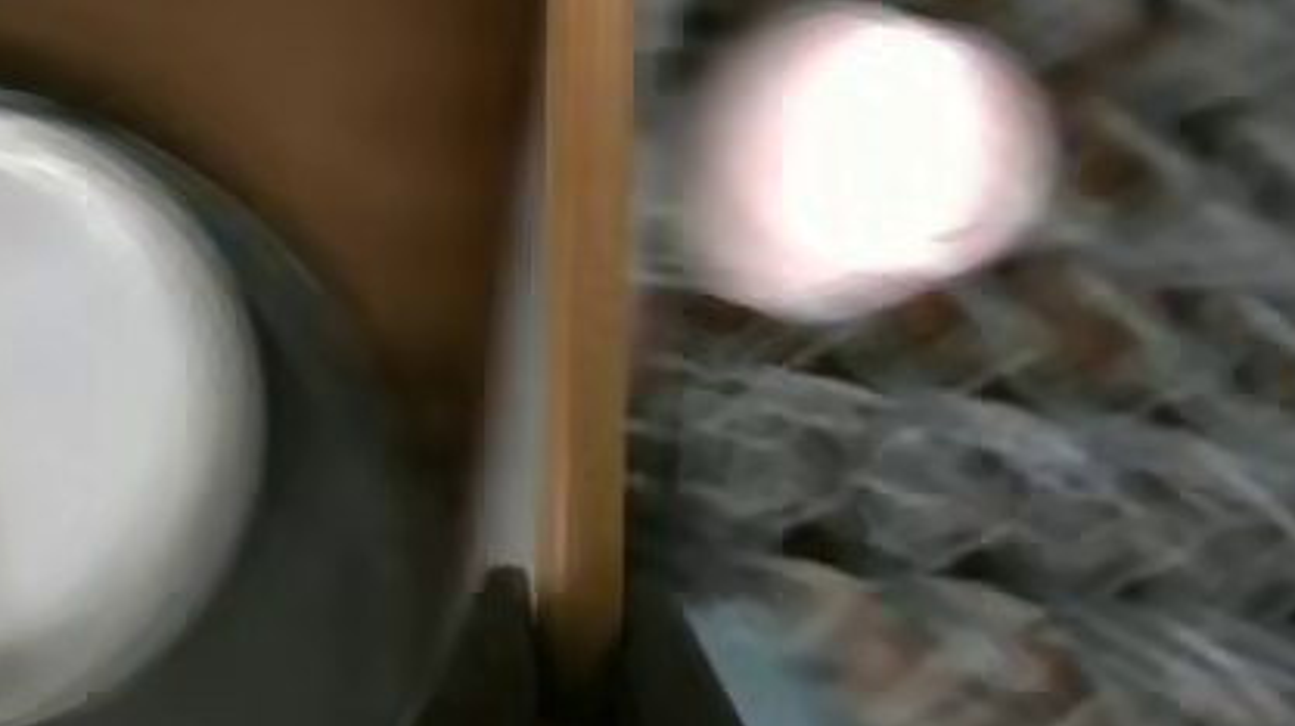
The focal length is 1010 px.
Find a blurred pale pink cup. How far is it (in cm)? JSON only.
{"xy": [864, 150], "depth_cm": 31.2}
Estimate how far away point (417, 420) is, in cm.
31.8
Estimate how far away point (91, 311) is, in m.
0.314
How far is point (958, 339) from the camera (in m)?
0.307
